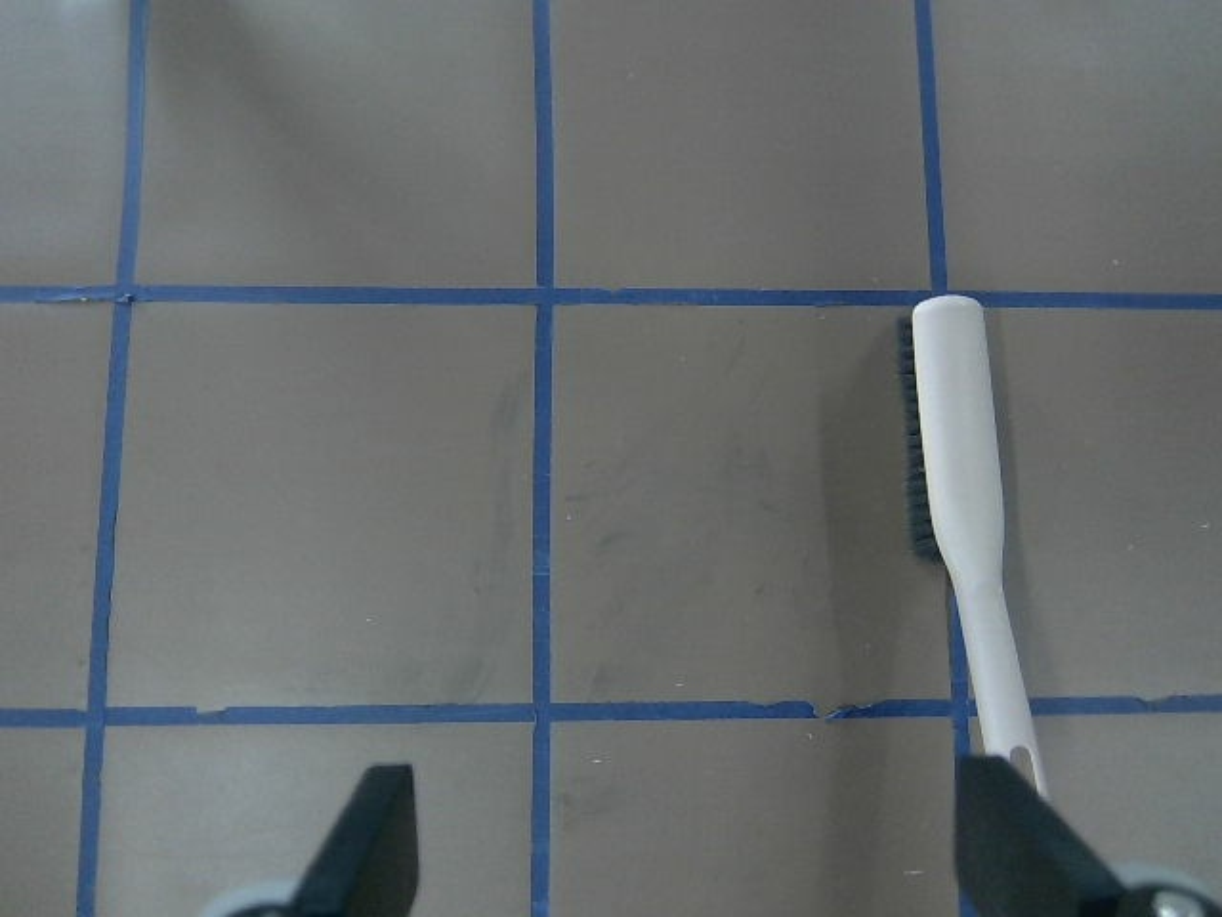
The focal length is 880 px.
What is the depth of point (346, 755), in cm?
49.0
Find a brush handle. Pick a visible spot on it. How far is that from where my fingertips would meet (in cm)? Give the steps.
Where the fingertips would meet: pixel (681, 785), depth ≈ 16.0 cm
Brush handle: pixel (948, 323), depth ≈ 47.5 cm
Ahead = object depth − fingertip depth = 47.5 − 16.0 = 31.5 cm
Right of the fingertips ≈ 16.4 cm
Down from the fingertips ≈ -12.9 cm
Total distance = √(ahead² + right² + down²) = √(31.5² + 16.4² + (-12.9)²) = 37.8 cm
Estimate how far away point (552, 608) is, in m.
0.503
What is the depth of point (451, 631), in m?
0.499
